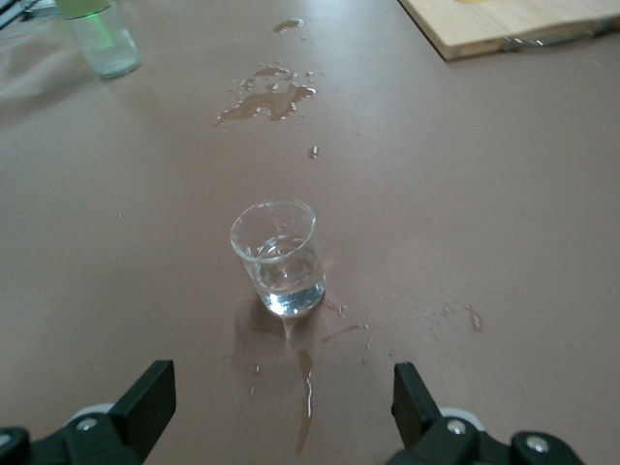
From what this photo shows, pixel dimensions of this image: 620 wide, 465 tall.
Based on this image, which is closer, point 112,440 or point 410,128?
point 112,440

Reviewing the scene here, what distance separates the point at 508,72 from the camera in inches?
15.39

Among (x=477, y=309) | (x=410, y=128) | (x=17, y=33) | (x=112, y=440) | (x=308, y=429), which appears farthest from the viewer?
(x=17, y=33)

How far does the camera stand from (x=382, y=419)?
0.186m

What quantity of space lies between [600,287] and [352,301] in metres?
0.143

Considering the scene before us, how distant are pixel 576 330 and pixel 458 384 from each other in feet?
0.237

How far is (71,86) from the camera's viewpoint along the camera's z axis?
1.857 feet

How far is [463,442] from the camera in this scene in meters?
0.098

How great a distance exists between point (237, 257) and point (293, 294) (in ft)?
0.230

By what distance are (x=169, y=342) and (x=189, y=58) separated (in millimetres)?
482

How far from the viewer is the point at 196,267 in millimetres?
274

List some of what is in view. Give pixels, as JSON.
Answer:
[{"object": "glass", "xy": [279, 258]}]

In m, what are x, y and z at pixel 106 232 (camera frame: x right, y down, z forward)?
(-0.177, -0.002, 0.319)

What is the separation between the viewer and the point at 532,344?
198mm

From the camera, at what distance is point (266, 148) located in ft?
1.197

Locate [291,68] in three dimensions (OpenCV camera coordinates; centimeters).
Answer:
(-2.8, -21.4, 48.2)

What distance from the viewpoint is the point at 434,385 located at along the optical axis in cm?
19.3

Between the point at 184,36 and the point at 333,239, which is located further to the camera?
the point at 184,36
